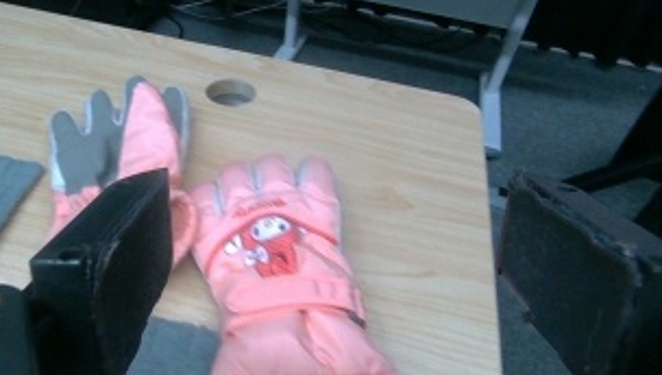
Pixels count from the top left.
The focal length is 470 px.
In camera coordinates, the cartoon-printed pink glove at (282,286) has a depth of 24.4 cm.
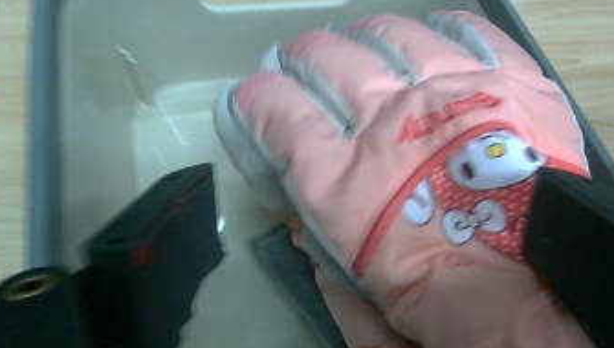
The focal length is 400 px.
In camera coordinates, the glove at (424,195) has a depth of 10.7 cm.
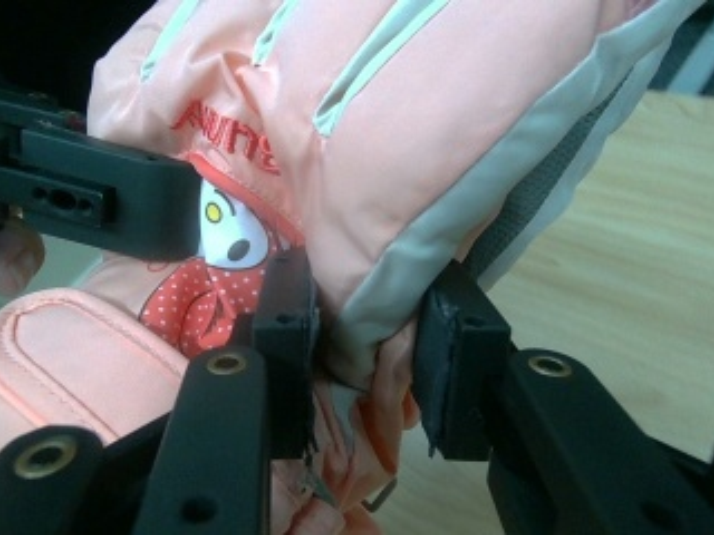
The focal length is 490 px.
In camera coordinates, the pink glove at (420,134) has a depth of 7.2 cm.
